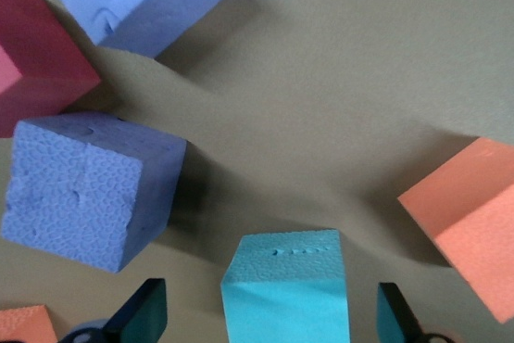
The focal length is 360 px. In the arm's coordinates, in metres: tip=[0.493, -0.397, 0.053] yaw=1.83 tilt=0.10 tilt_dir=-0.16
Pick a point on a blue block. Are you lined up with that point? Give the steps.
Blue block: at (287, 309)
Where the gripper would land: (272, 300)
Gap right in the picture ≈ 0.007 m
Gap up in the picture ≈ -0.001 m
Picture right, in the arm's axes = (cos(yaw), sin(yaw)) = (cos(1.83), sin(1.83)) = (-0.256, 0.967)
Picture up, in the arm's axes = (-sin(yaw), cos(yaw)) = (-0.967, -0.256)
Move = gap right · picture right + gap up · picture up = 0.007 · (-0.256, 0.967) + (-0.001) · (-0.967, -0.256) = (-0.001, 0.007) m
New position = tip + move = (0.493, -0.397) + (-0.001, 0.007) = (0.492, -0.390) m
Length of the move = √((-0.001)² + 0.007²) = 0.007 m
Lined up (within 0.02 m)? 0.007 < 0.02, so yes
